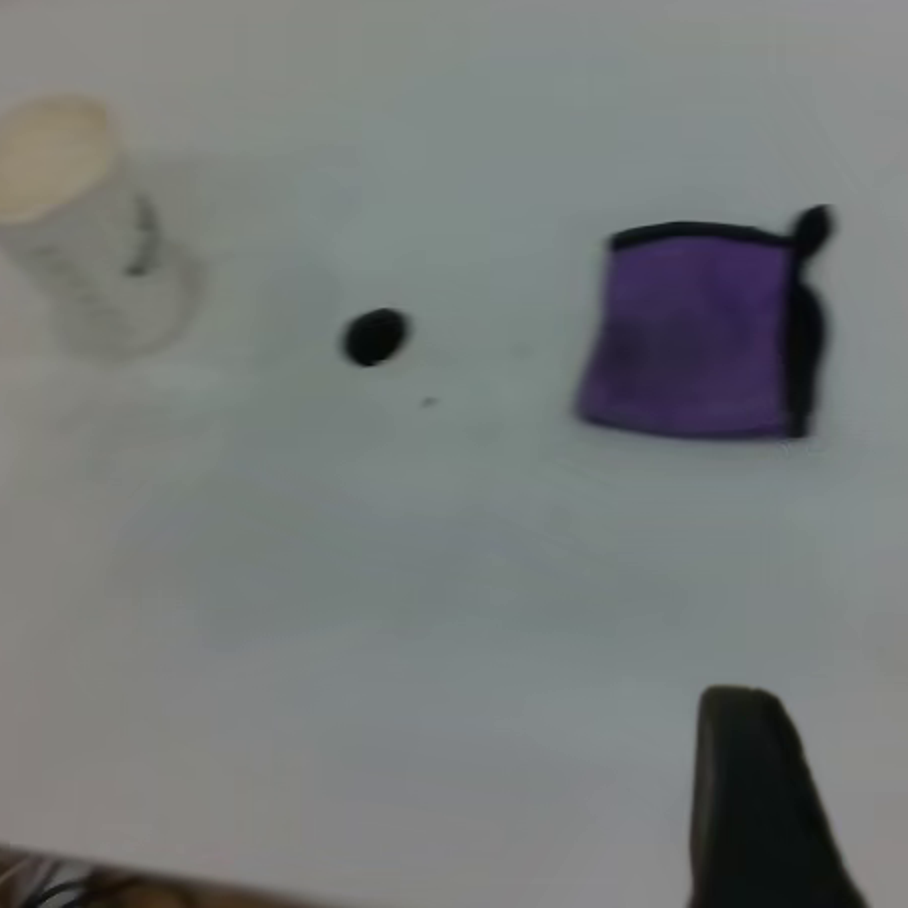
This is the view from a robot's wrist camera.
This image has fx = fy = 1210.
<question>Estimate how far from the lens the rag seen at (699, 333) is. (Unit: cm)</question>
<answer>It's about 41.9 centimeters away.</answer>
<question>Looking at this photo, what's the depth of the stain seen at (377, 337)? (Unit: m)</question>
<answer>0.456 meters or so.</answer>
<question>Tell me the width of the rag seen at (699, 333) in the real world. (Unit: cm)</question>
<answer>Approximately 7.6 centimeters.</answer>
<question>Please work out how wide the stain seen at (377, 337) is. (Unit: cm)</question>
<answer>2.8 centimeters wide.</answer>
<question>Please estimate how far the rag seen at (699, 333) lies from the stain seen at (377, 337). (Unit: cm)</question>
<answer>12.0 centimeters or so.</answer>
